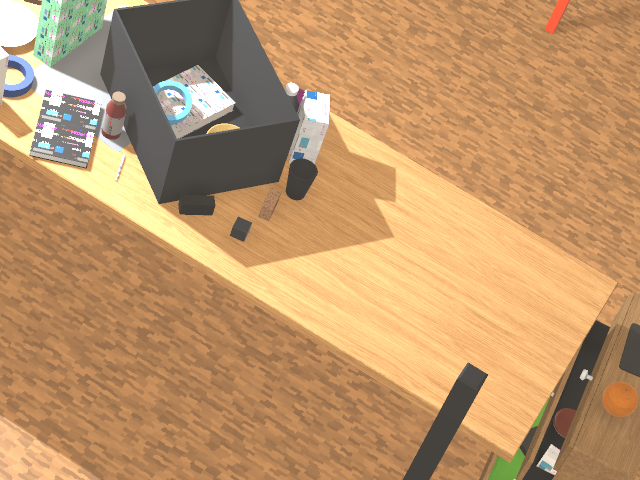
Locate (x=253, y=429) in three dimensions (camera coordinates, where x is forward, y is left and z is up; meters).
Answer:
(4.721, 0.175, -0.499)

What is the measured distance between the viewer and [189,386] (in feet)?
15.60

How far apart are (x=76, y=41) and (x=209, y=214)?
561 mm

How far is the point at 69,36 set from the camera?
13.743 feet

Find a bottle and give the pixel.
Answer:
(114, 116)

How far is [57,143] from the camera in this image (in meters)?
4.05

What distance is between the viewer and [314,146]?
13.612ft

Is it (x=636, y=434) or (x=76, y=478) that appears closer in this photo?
(x=636, y=434)

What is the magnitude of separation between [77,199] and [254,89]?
105.2 cm

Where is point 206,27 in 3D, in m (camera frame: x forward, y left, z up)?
(4.240, 0.268, 0.503)

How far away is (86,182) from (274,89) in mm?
474

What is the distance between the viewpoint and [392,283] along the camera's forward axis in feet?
13.30

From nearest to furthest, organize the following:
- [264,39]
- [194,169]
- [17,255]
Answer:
1. [194,169]
2. [17,255]
3. [264,39]

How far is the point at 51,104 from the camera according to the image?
13.495 ft

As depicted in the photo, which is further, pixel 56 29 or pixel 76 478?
pixel 76 478

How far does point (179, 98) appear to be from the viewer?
420.0cm

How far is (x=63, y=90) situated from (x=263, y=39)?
5.002 ft

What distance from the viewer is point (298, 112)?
13.713 ft
